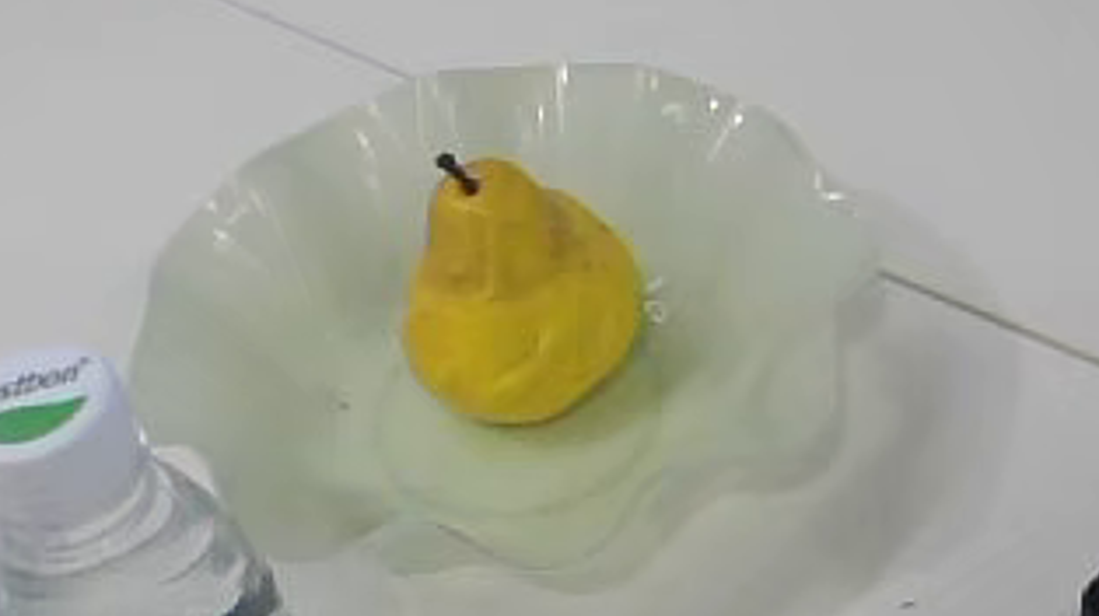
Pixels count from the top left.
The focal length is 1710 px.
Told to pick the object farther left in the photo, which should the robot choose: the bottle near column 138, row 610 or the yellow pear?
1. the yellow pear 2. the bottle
2.
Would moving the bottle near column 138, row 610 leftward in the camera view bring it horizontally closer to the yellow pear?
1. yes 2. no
2.
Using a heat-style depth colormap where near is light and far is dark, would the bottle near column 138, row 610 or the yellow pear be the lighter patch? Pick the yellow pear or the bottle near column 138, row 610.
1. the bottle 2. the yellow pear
1.
